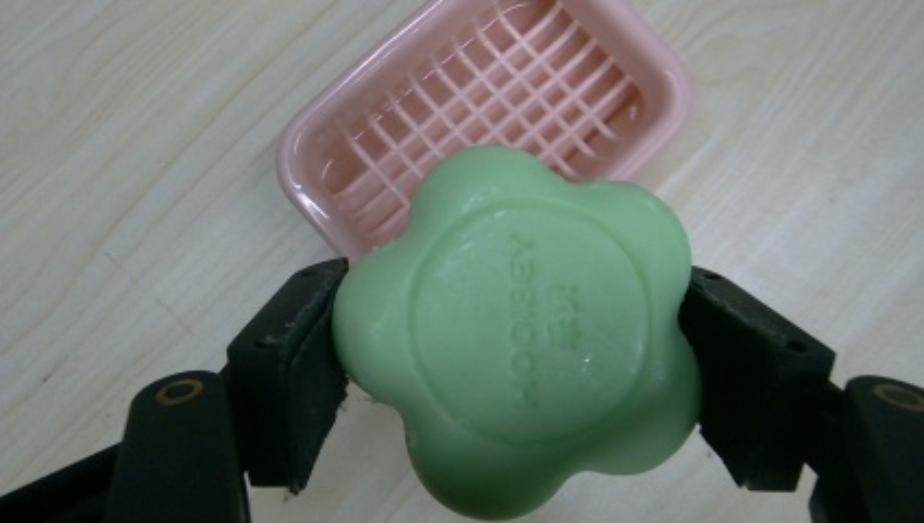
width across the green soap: 60 millimetres
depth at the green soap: 73 millimetres
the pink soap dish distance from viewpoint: 176 millimetres
